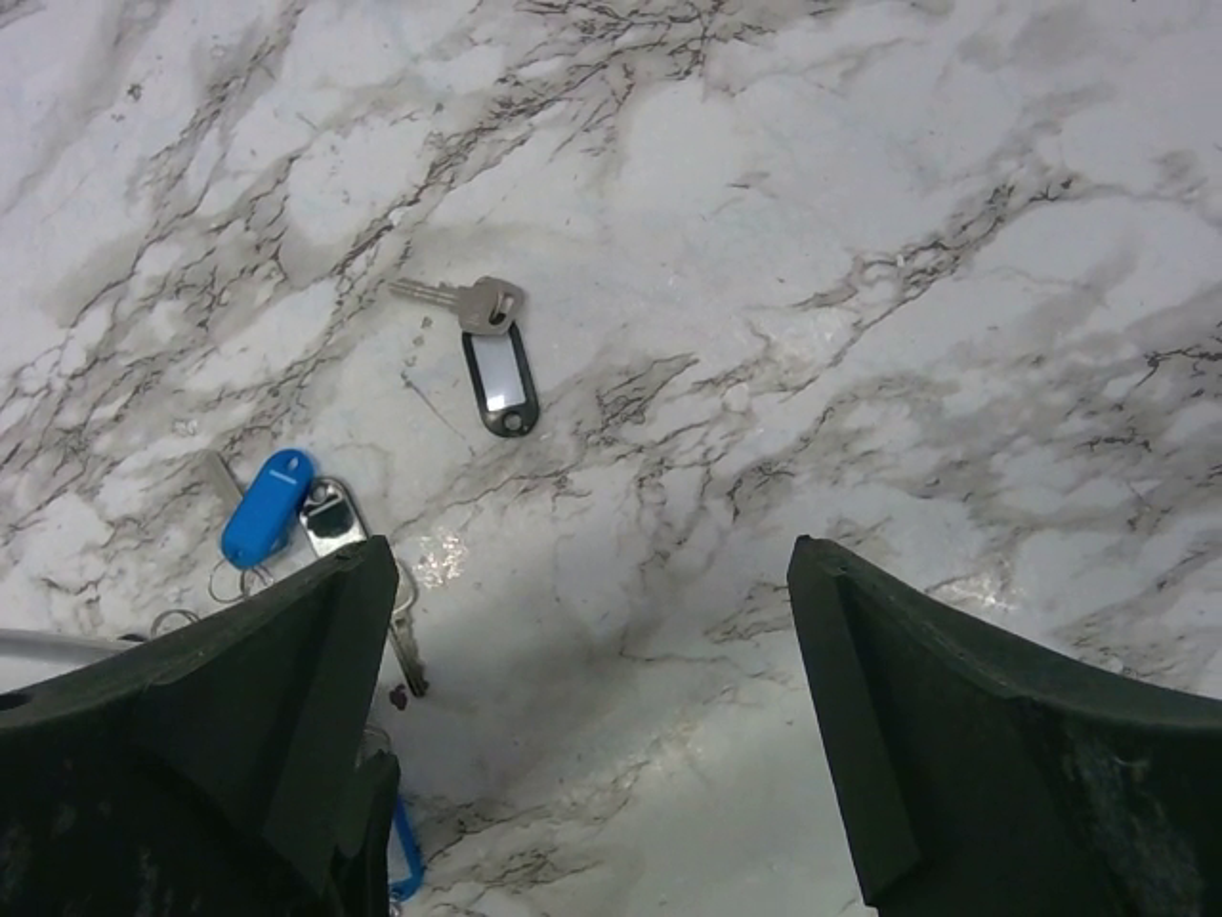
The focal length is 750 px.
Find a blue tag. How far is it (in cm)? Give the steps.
Location: (252, 535)
Edges: (238, 568), (296, 452)
Apparent size = sqrt((296 - 238)^2 + (568 - 452)^2) = 130 px
Actual size ≈ 4.9 cm
Depth = focal length * actual size / apparent size = 750 * 4.9 / 130 = 28.3 cm
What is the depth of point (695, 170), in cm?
27.4
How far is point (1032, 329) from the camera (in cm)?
25.4
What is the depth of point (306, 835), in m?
0.109
